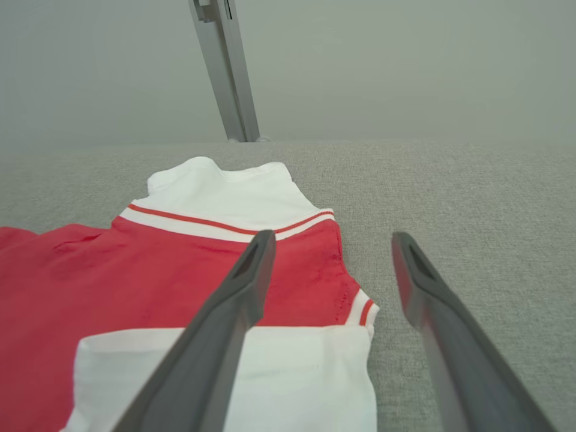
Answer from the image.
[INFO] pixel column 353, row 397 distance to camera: 12.5cm.
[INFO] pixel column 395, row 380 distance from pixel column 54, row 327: 18.4cm.
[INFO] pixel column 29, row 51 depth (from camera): 61.5cm.
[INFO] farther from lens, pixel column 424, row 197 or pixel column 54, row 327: Pixel column 424, row 197.
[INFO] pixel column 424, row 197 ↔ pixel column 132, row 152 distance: 33.8cm.
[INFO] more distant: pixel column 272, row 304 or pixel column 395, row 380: Pixel column 272, row 304.
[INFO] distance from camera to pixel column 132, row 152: 37.9cm.
